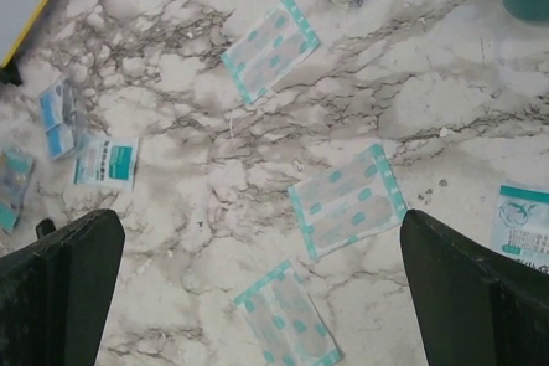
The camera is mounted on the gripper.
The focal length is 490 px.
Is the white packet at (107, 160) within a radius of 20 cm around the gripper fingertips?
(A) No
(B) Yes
A
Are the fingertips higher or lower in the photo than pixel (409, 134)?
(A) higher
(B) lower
B
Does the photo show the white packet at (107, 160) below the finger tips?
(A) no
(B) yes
A
